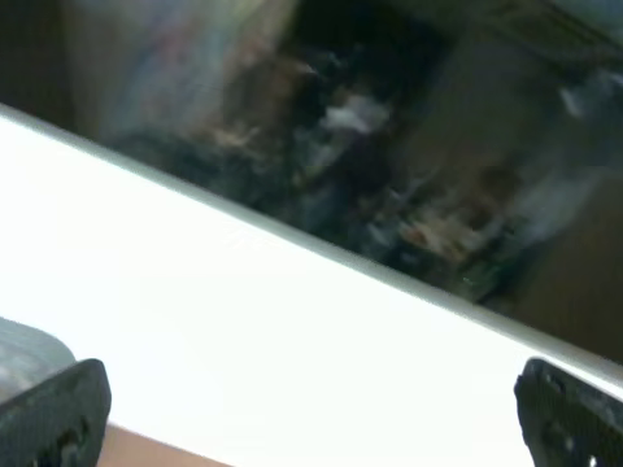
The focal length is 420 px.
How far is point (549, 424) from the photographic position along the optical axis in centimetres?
7.8

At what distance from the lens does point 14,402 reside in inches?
2.88

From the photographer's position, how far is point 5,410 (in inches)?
2.78

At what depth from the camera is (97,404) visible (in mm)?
93

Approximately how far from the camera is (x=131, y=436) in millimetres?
643
